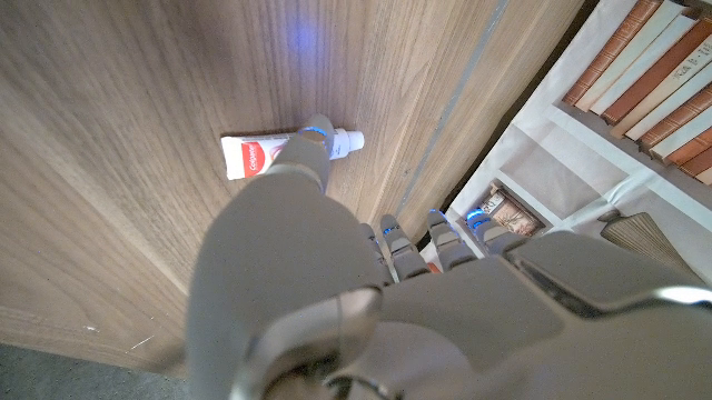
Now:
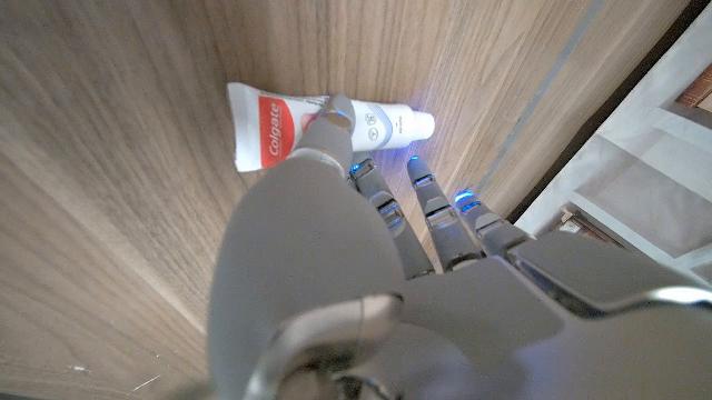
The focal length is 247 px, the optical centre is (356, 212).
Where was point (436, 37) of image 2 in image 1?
[358, 72]
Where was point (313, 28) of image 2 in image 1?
[266, 77]
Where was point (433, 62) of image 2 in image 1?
[358, 88]
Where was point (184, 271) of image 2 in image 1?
[175, 247]
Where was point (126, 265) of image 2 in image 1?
[132, 244]
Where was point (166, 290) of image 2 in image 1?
[161, 263]
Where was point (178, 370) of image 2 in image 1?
[169, 329]
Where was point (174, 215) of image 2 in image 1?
[168, 206]
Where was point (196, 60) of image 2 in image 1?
[186, 105]
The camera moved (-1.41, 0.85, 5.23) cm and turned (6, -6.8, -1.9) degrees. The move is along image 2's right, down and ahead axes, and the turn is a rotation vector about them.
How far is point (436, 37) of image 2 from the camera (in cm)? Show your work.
In image 1: (358, 72)
Lens distortion: small, but non-square pixels can throw off triangulation
Depth ≈ 11.3 cm
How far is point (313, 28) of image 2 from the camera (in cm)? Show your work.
In image 1: (266, 77)
Lens distortion: small, but non-square pixels can throw off triangulation
Depth ≈ 8.9 cm
